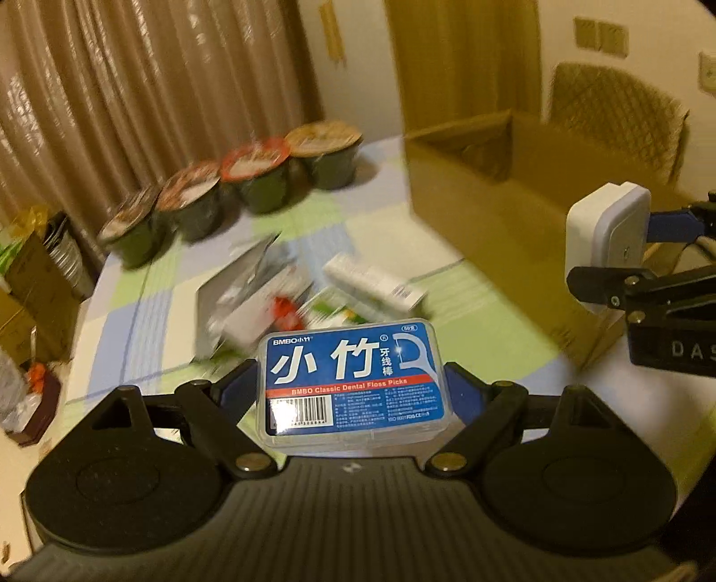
For the blue label at (351, 381) versus the cardboard box at (492, 197), closer to the camera is the blue label.
Measured from the camera, the night light at (607, 227) is 0.12 m away.
Of the spot at (234, 325) and the spot at (351, 276), the lower depth value goes to the spot at (234, 325).
The real-world distance between the night light at (607, 227) and the spot at (147, 182) is approximately 1.60 m.
Of the two, the spot at (560, 293) and the spot at (419, 404), the one nearest the camera is the spot at (419, 404).
In this photo, of the spot at (283, 271) and the spot at (604, 85), the more distant one is the spot at (604, 85).
